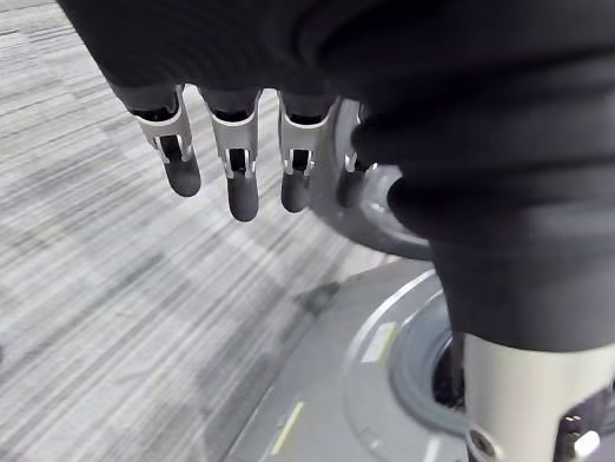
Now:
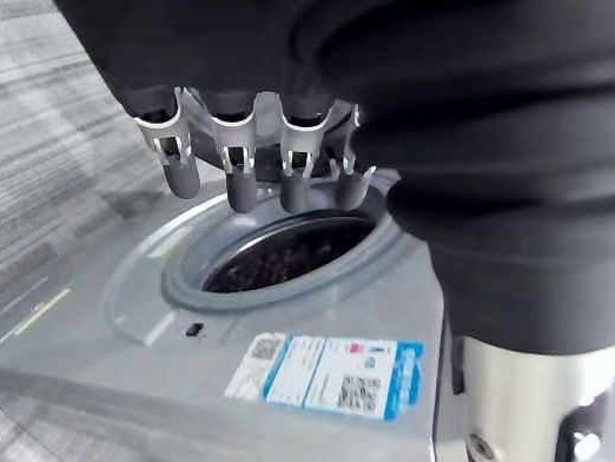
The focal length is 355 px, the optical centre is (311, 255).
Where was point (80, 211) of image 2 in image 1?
[281, 319]
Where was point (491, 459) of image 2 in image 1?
on the gripper
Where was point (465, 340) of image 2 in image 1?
on the gripper
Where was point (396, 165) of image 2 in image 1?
on the gripper
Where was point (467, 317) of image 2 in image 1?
on the gripper
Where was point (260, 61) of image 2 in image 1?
on the gripper
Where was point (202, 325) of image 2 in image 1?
out of view
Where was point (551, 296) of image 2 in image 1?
on the gripper
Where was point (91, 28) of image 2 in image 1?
on the gripper
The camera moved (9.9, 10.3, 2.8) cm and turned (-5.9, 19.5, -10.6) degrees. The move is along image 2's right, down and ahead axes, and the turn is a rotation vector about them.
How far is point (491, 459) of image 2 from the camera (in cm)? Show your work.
Match in image 1: it moves with the camera, so can't triangulate
Depth by eye ≈ 8.4 cm
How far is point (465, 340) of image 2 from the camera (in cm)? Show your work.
Match in image 1: it moves with the camera, so can't triangulate
Depth by eye ≈ 6.7 cm
